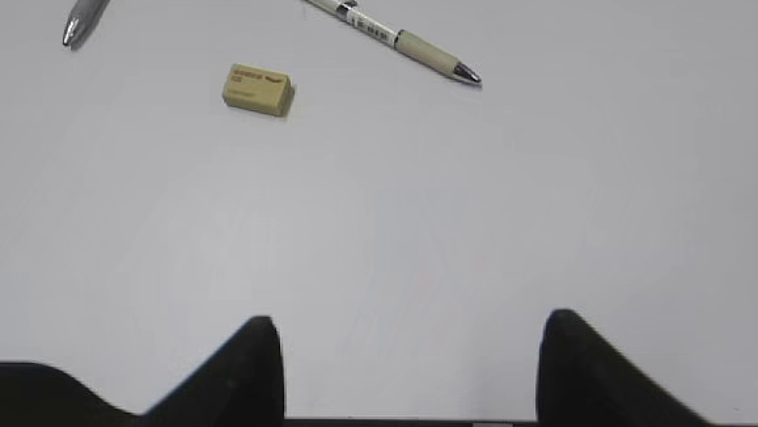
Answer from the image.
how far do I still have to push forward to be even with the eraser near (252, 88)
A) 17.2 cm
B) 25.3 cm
B
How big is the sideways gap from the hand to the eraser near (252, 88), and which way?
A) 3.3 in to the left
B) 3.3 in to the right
A
